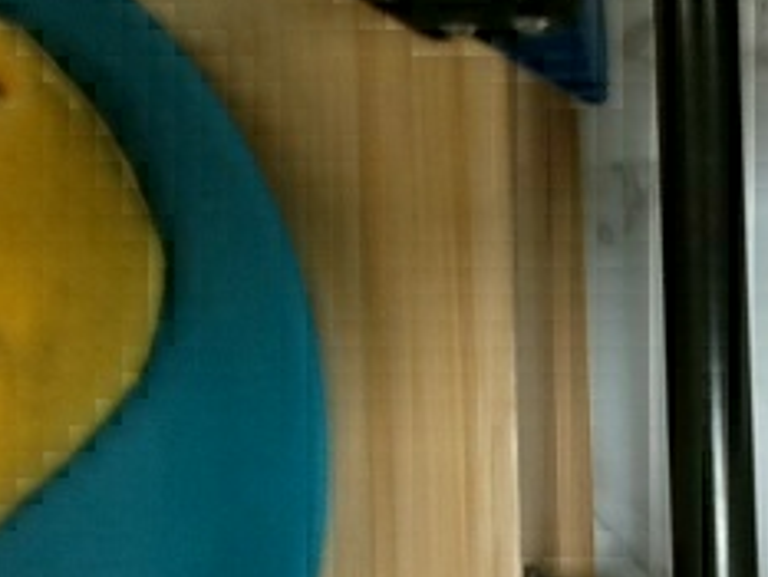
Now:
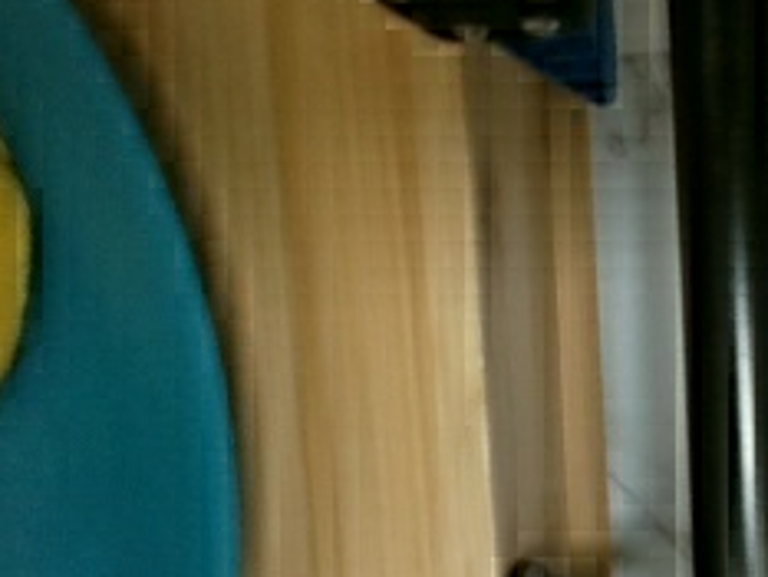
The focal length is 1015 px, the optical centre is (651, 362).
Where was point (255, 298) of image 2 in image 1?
[336, 328]
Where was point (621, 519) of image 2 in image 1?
[603, 551]
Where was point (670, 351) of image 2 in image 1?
[649, 406]
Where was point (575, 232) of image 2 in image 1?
[570, 302]
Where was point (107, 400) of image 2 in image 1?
[220, 402]
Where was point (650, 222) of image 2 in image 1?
[633, 296]
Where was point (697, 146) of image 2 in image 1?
[677, 223]
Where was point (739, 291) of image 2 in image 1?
[711, 337]
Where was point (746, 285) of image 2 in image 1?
[716, 332]
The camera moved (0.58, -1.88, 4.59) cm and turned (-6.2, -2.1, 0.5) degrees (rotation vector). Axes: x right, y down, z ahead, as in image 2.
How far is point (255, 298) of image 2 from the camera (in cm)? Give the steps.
Same point in image 1: (336, 328)
Lens distortion: small
Corrected for the turn = (336, 328) rotated by (6.2, 2.1, -0.5) degrees = (373, 221)
Shift in x = 373 - 255 = 118 px
Pixels from centre = 373 - 651 = -278 px
Depth = (focal length · move right - pixels from centre · move ahead) / shift = (1015 · 0.58 - (-278) · 4.59) / 118 = (588.7 - (-1276.02)) / 118 = 1864.72 / 118 = 15.8 cm
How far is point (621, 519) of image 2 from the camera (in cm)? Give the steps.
Same point in image 1: (603, 551)
Lens distortion: small
Corrected for the turn = (603, 551) rotated by (6.2, 2.1, -0.5) degrees = (642, 439)
Shift in y = 439 - 519 = -80 px
Pixels from centre = 439 - 362 = 77 px
Depth = (focal length · move down - pixels from centre · move ahead) / shift = (1015 · (-1.88) - 77 · 4.59) / (-80) = (-1908.2 - 353.43) / (-80) = -2261.63 / (-80) = 28.3 cm
